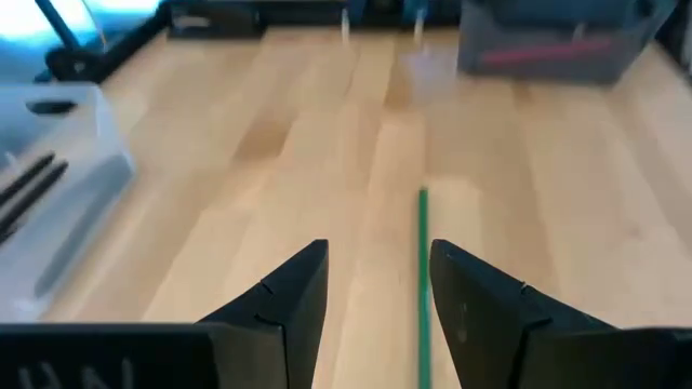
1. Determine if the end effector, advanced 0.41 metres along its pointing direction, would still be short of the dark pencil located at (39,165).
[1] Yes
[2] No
[2] No
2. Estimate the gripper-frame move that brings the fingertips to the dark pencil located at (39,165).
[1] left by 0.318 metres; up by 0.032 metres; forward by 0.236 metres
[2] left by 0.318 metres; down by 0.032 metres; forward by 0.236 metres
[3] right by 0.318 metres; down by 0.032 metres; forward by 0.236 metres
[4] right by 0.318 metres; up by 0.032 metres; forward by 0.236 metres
[2] left by 0.318 metres; down by 0.032 metres; forward by 0.236 metres
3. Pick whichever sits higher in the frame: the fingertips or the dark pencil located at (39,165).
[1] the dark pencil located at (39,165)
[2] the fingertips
[1] the dark pencil located at (39,165)
